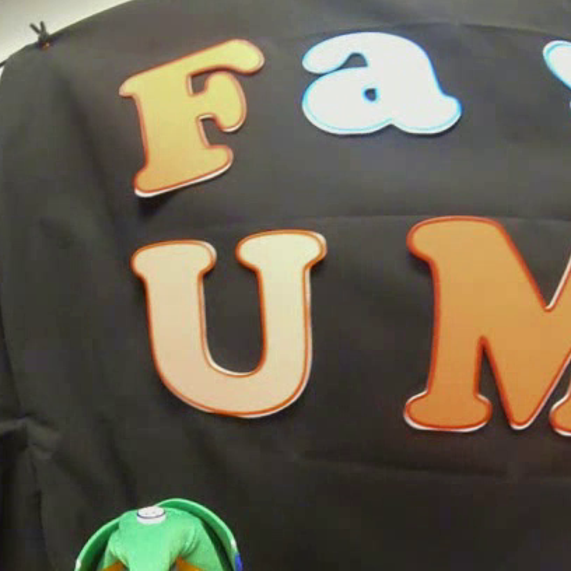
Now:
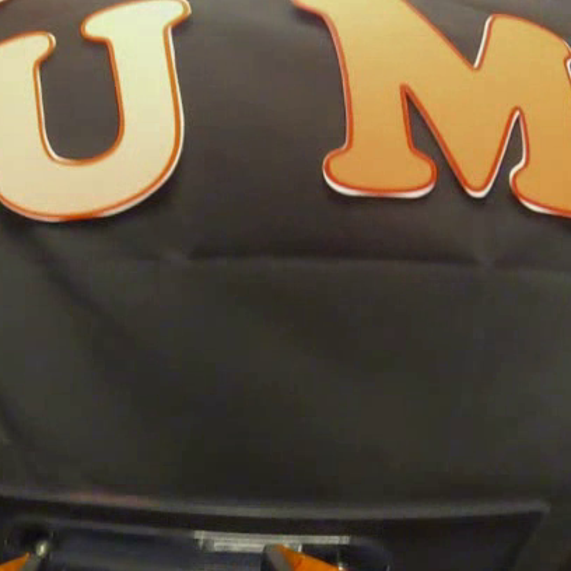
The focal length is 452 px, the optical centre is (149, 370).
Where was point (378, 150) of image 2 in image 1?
[449, 396]
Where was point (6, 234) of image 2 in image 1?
[166, 407]
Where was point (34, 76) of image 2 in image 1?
[197, 285]
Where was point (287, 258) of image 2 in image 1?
[370, 465]
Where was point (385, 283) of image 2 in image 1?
[435, 487]
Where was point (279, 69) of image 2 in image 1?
[391, 318]
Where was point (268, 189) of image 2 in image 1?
[365, 416]
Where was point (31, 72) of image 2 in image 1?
[195, 281]
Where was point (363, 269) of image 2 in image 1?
[421, 477]
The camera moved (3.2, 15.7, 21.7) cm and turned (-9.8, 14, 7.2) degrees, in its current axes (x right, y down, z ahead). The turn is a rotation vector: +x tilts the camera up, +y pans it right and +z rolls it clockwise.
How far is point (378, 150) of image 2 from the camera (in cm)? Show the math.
In image 1: (449, 396)
Lens distortion: too large to triangulate
Depth by eye ≈ 36.4 cm
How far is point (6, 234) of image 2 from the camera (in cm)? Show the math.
In image 1: (166, 407)
Lens distortion: too large to triangulate
Depth by eye ≈ 55.0 cm
